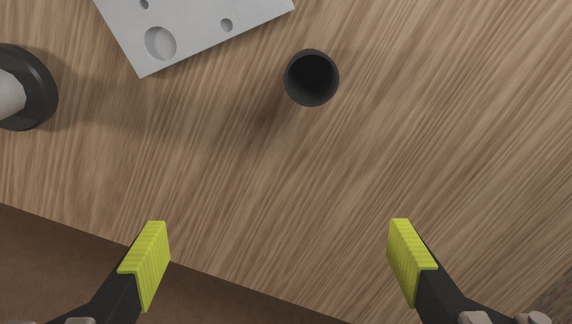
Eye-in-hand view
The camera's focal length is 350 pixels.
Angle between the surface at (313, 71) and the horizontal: 0°
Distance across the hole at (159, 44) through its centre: 3 centimeters
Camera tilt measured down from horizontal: 64°
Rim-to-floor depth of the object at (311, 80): 5 centimeters
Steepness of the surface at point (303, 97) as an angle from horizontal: 86°
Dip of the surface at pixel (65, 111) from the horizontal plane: 0°
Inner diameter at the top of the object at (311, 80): 4 centimeters
